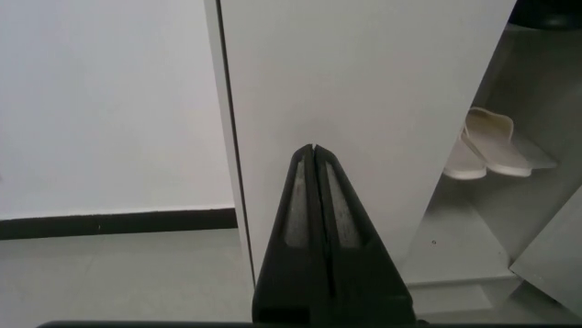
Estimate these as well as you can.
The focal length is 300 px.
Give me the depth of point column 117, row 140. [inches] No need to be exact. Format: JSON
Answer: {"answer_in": 22}
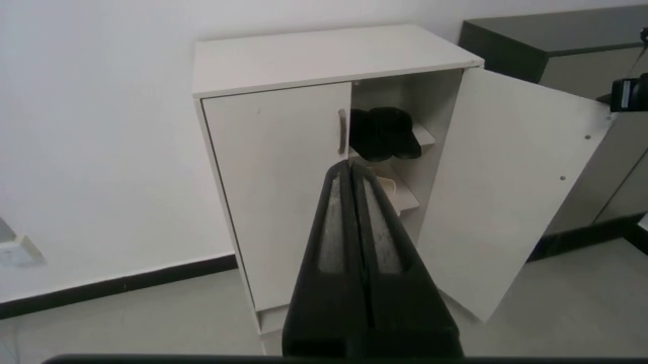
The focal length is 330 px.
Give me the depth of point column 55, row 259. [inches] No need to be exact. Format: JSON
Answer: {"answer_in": 35}
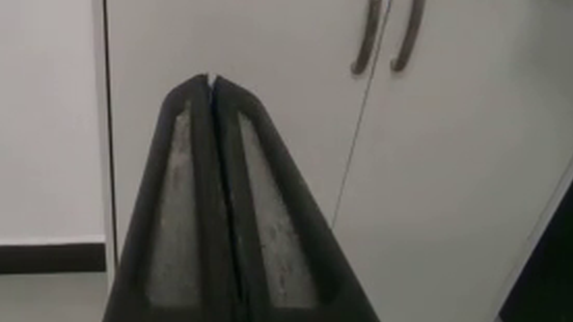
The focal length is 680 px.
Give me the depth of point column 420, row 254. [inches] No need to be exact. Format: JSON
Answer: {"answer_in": 31}
